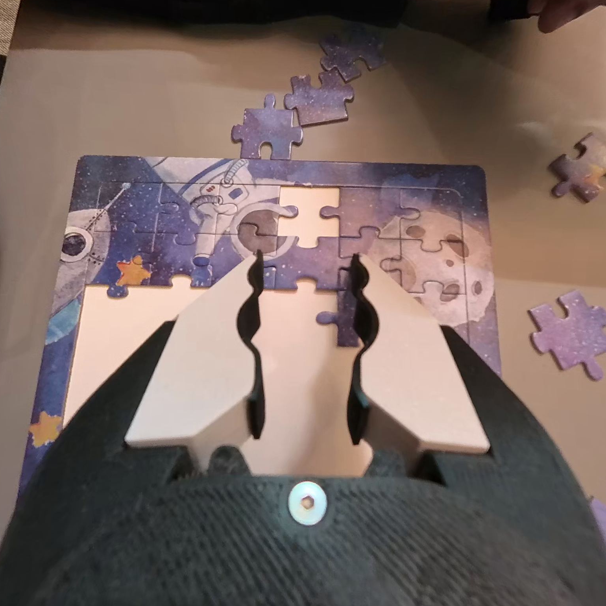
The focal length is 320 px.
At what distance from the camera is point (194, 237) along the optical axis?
0.529ft

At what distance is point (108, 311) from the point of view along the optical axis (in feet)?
0.517

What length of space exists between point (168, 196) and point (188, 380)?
123mm

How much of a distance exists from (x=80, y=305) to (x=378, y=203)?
15.8cm

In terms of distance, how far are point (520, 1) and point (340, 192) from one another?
0.464ft

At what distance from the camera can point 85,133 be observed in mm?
170

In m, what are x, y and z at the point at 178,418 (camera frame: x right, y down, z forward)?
(-0.026, 0.024, 0.069)

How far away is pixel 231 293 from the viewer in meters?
0.105

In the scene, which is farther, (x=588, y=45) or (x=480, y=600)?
(x=588, y=45)

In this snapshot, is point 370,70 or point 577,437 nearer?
point 577,437

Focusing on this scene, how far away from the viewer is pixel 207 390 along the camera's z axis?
0.074m

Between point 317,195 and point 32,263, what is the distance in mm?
148

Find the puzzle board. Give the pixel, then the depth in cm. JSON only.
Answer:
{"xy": [479, 315], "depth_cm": 15.3}

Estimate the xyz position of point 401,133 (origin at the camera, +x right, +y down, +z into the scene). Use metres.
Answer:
(0.053, -0.093, 0.167)

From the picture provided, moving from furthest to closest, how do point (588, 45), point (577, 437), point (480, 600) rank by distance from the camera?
point (588, 45) → point (577, 437) → point (480, 600)

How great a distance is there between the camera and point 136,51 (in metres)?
0.176

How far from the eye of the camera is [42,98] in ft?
0.568

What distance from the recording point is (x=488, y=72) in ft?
0.557
